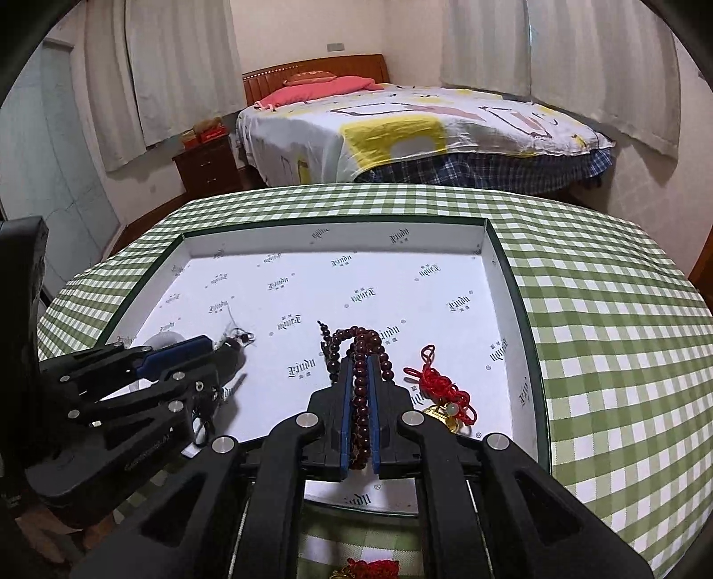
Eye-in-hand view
I'm wondering how far the reddish wooden headboard at pixel <359, 67> is from pixel <298, 379>.
111.0 inches

I'm wondering how far pixel <205, 315> is from the dark wooden nightstand at pixel <205, 167>.
79.3 inches

I'm wondering how far pixel <228, 401> is from pixel <176, 262>.
7.8 inches

I'm wondering how far pixel <384, 133> is from pixel <319, 303>.
14.7 inches

Is the dark wooden nightstand at pixel <205, 167> further away from the camera than the reddish wooden headboard at pixel <359, 67>? Answer yes or no.
no

How far is pixel <228, 401> from me, looking through this camera?
6.0 inches

what is distance of pixel <205, 315> to the camera
8.3 inches

